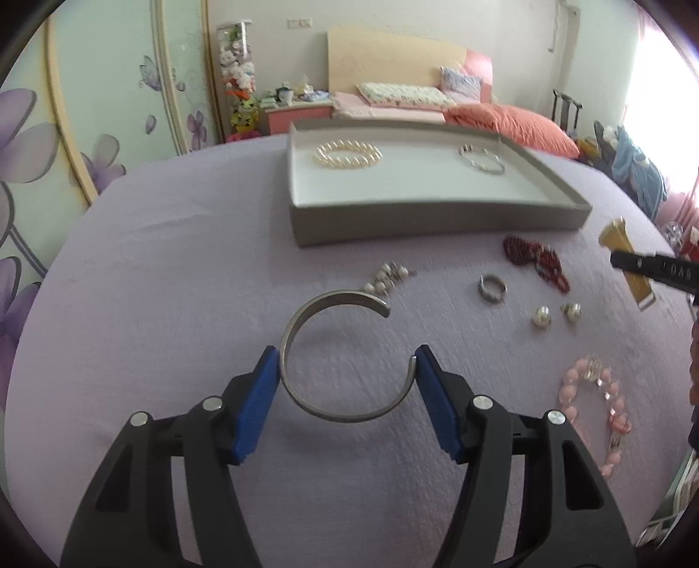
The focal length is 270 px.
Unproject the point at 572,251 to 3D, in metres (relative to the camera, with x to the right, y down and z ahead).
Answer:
(0.232, -0.034, 0.203)

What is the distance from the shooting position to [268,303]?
15.8 cm

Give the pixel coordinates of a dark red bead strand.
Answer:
(535,260)

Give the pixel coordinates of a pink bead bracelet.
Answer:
(599, 406)

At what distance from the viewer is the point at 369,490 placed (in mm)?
94

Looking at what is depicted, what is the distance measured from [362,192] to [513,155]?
27.7 cm

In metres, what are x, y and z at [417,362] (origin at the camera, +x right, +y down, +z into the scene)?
(0.031, 0.034, 0.112)

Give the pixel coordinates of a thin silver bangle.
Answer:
[483,160]

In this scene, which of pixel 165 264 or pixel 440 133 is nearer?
pixel 165 264

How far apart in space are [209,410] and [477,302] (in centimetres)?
16.1

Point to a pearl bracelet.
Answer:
[347,153]

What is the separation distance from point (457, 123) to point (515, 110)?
1.236 feet

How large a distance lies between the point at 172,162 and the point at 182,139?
1.11 m

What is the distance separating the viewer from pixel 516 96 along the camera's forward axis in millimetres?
1860

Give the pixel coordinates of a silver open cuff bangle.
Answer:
(332, 350)

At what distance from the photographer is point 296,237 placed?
0.594 feet

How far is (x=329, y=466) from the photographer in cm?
10.2

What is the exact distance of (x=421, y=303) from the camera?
0.528ft

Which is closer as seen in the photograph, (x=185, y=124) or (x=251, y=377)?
(x=251, y=377)

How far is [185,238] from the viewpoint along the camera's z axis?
0.20 meters

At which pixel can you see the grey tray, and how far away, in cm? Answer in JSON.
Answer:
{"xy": [437, 219], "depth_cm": 18.7}

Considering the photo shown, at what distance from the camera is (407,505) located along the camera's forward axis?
0.09 m
